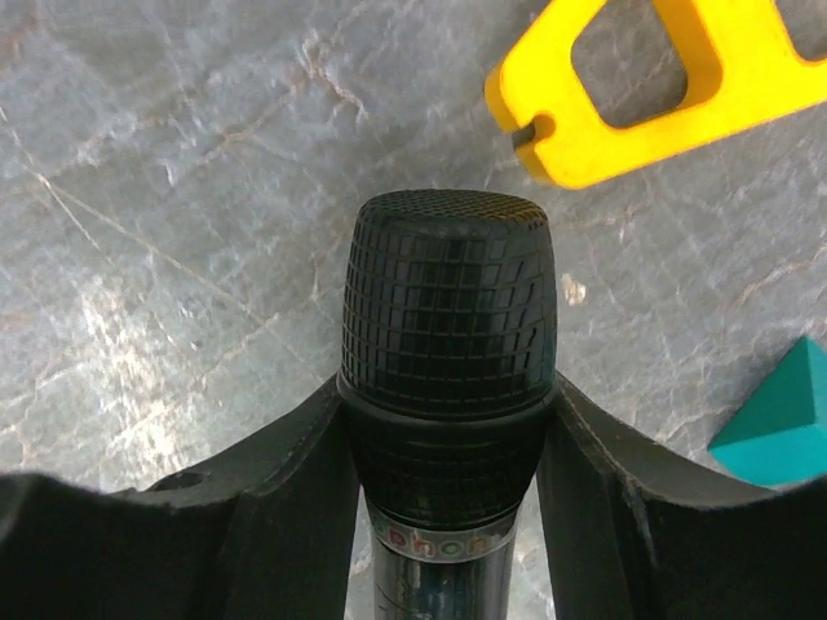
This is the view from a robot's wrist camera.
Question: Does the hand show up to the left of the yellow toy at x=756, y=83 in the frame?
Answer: Yep.

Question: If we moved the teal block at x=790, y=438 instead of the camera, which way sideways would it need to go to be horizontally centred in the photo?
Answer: left

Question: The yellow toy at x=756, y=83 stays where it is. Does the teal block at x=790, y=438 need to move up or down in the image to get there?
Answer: up

